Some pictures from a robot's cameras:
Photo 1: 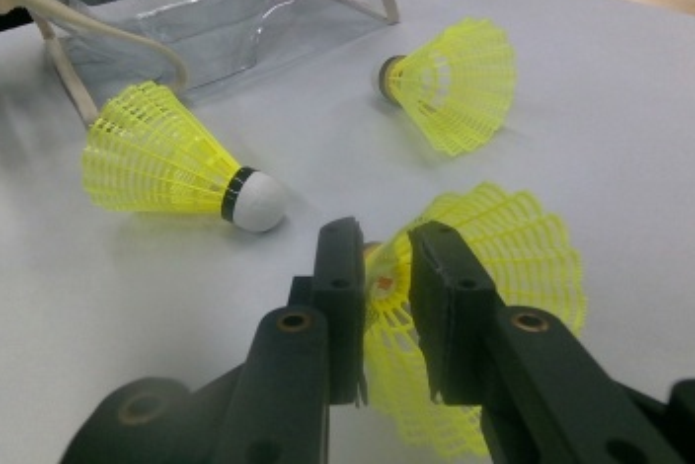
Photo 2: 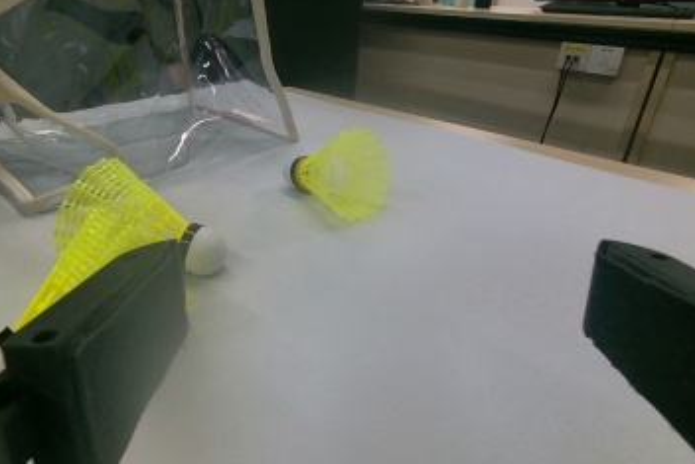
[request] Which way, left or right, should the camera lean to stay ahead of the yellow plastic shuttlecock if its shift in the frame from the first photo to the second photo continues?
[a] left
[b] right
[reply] a
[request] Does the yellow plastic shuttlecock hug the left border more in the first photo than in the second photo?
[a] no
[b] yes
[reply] a
